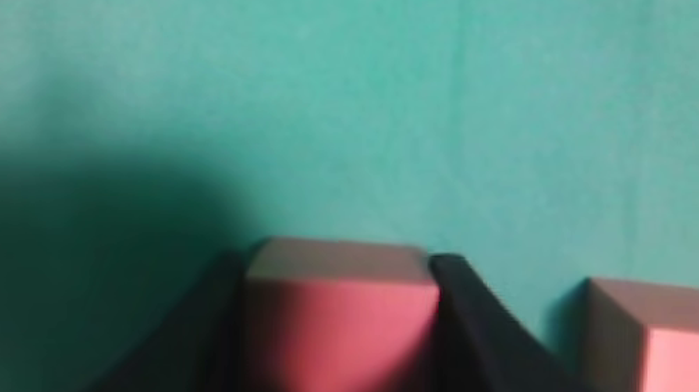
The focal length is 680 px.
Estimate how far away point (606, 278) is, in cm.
13.4
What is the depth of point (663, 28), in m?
0.134
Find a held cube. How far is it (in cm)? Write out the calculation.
Pixel: (339, 348)
Edges: (242, 345), (427, 358)
Apparent span = √((427 - 242)² + (358 - 345)²) = 185 px
Physical span ≈ 2.7 cm
Distance = focal length · physical span / apparent span = 680 · 2.7 / 185 = 9.9 cm
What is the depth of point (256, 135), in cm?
13.8
